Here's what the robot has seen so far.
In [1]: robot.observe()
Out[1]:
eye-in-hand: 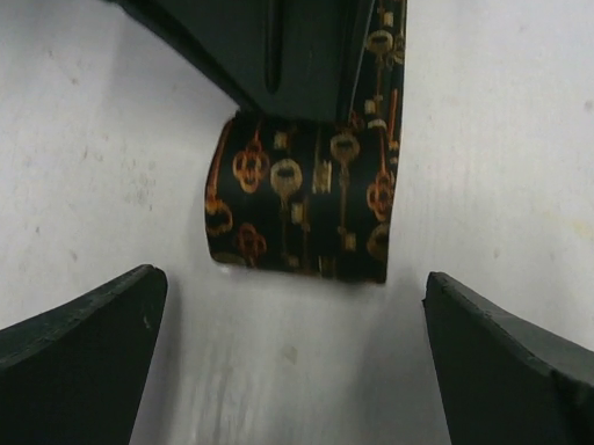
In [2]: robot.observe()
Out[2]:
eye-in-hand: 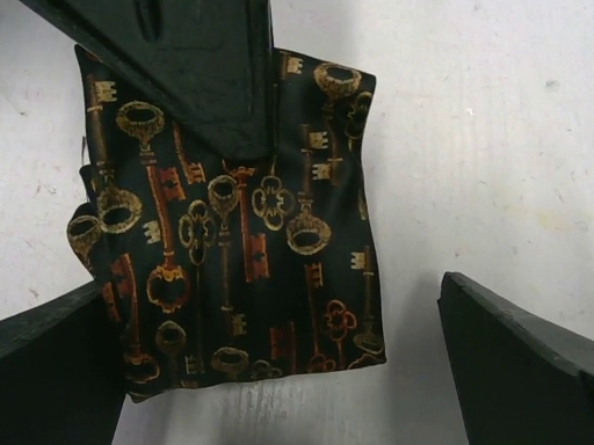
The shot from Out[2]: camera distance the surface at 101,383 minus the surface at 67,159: -6.2 centimeters
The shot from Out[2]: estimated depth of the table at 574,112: 17.4 centimeters
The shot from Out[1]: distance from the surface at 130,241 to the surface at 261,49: 7.7 centimeters
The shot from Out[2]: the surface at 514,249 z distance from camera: 16.0 centimeters
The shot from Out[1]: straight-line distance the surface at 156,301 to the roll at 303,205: 5.0 centimeters
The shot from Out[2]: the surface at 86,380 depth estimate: 11.2 centimeters
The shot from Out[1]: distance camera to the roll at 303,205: 14.0 centimeters
